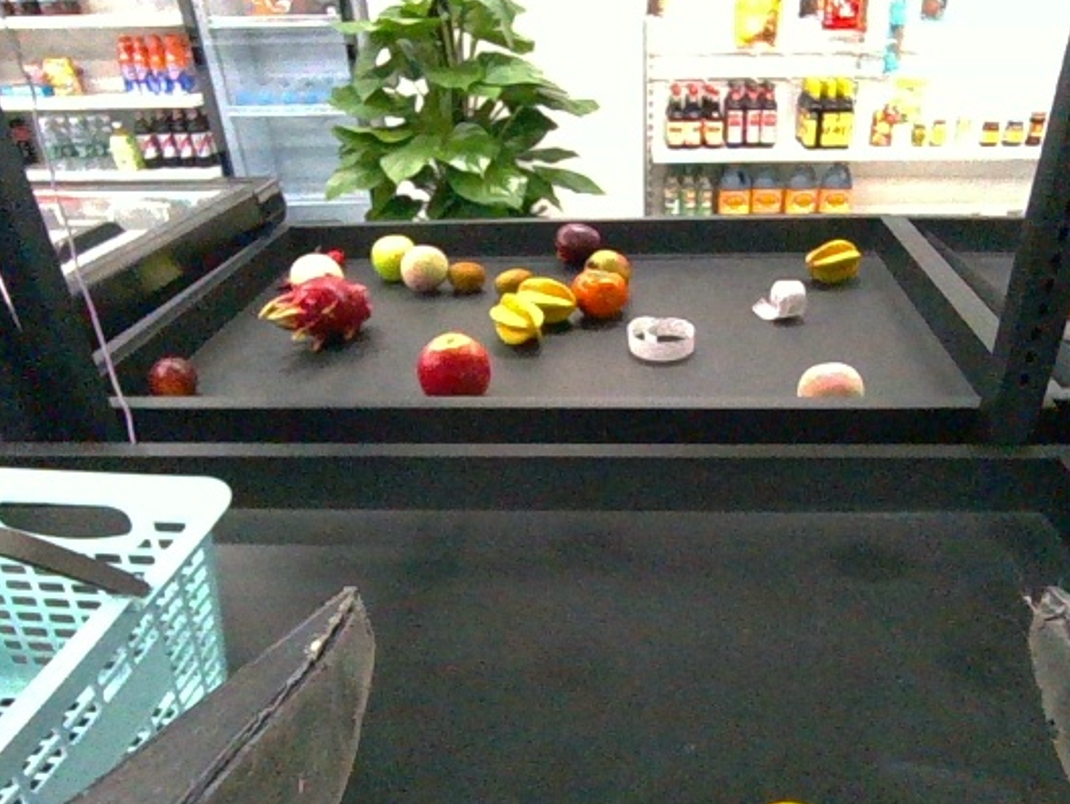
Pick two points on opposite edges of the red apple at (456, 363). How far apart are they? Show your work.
Actual size: about 9.0 cm
Edges: (418, 363), (489, 363)
Apparent size = 489 - 418 = 71 px
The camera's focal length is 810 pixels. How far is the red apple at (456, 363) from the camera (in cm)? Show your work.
Distance = focal length * actual size / apparent size = 810 * 9.0 / 71 = 102.7 cm
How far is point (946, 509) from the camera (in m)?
0.827
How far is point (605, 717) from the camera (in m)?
0.627
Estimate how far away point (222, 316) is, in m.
1.272
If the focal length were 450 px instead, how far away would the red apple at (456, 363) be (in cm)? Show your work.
Distance = focal length * actual size / apparent size = 450 * 9.0 / 71 = 57.0 cm
